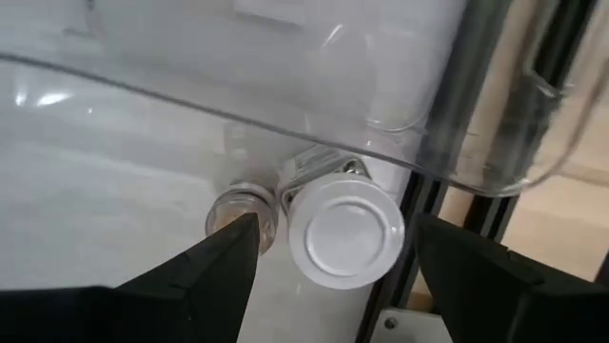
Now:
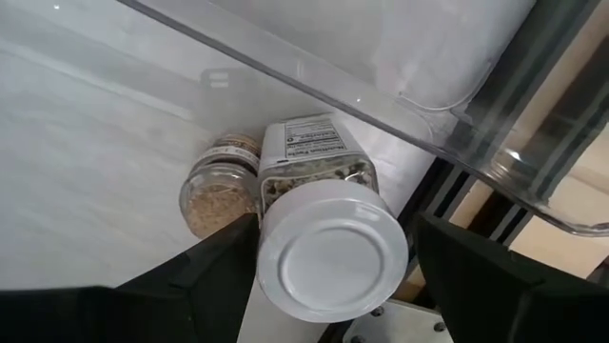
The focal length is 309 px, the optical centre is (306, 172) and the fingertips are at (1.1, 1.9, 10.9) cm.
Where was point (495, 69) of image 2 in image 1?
[439, 92]
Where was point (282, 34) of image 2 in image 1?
[270, 97]
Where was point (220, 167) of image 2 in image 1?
[236, 197]
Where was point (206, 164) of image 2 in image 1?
[224, 198]
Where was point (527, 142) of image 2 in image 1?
[486, 144]
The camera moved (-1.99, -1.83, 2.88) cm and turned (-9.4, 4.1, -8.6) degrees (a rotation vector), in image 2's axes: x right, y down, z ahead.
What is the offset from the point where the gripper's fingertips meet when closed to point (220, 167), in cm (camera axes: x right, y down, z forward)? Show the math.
Match in image 1: (236, 197)
Lens distortion: small
Without the rotation = (236, 197) rotated by (9.4, -4.1, 8.6) degrees = (213, 134)
Shift in y = 134 - 167 = -33 px
Pixels from centre = 134 - 172 = -38 px
Depth = (focal length * move down - pixels from centre * move ahead) / shift = (309 * (-1.83) - (-38) * 2.88) / (-33) = (-565.47 - (-109.44)) / (-33) = -456.03 / (-33) = 13.8 cm
Right of the camera = (x - centre x) * depth / focal length = (220 - 306) * 13.8 / 309 = -3.8 cm
Down from the camera = (y - centre y) * depth / focal length = (167 - 172) * 13.8 / 309 = -0.2 cm
From the fingertips = (right, down, depth) - fingertips = (-3.8, -0.2, 13.8) - (1.1, 1.9, 10.9) = (-4.9, -2.1, 2.9) cm
If I closed now, would that point be between the fingertips? no
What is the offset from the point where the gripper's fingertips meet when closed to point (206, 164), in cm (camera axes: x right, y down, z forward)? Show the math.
Match in image 1: (224, 198)
Lens distortion: small
Without the rotation = (224, 198) rotated by (9.4, -4.1, 8.6) degrees = (200, 133)
Shift in y = 133 - 164 = -31 px
Pixels from centre = 133 - 172 = -39 px
Depth = (focal length * move down - pixels from centre * move ahead) / shift = (309 * (-1.83) - (-39) * 2.88) / (-31) = (-565.47 - (-112.32)) / (-31) = -453.15 / (-31) = 14.6 cm
Right of the camera = (x - centre x) * depth / focal length = (206 - 306) * 14.6 / 309 = -4.7 cm
Down from the camera = (y - centre y) * depth / focal length = (164 - 172) * 14.6 / 309 = -0.4 cm
From the fingertips = (right, down, depth) - fingertips = (-4.7, -0.4, 14.6) - (1.1, 1.9, 10.9) = (-5.8, -2.3, 3.7) cm
If I closed now, would that point be between the fingertips? no
